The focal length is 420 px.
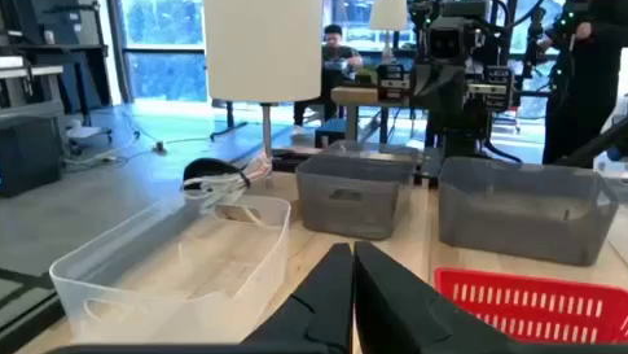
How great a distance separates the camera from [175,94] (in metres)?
5.235

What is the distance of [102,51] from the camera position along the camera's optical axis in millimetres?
4619

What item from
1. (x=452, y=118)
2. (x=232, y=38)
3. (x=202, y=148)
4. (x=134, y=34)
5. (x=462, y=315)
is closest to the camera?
(x=462, y=315)

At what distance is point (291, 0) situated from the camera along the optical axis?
1.699 feet

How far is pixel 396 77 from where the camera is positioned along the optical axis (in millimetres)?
641

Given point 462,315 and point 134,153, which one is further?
point 134,153

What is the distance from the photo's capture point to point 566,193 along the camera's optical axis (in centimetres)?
63.2

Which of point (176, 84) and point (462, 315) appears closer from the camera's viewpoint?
point (462, 315)

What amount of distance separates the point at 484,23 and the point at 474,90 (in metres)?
0.097

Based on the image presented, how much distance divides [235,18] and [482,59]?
38.7 centimetres

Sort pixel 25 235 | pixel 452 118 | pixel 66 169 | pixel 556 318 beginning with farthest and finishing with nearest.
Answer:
pixel 66 169 → pixel 25 235 → pixel 452 118 → pixel 556 318

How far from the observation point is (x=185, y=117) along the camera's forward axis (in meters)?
5.234

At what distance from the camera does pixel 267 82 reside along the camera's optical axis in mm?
538

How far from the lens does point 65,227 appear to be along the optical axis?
100.05 inches

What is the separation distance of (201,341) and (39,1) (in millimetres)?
4787

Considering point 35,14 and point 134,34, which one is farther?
point 134,34

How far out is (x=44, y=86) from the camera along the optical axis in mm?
3530

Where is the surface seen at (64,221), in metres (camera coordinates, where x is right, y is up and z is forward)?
(-1.595, -0.281, 2.645)

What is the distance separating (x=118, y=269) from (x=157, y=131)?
4519 mm

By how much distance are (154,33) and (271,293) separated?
536.1 centimetres

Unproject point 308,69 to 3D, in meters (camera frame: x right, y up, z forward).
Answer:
(-0.007, 0.143, 0.563)

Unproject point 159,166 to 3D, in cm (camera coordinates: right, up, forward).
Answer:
(-136.7, 9.0, 371.3)

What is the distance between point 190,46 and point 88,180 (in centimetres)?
232.7
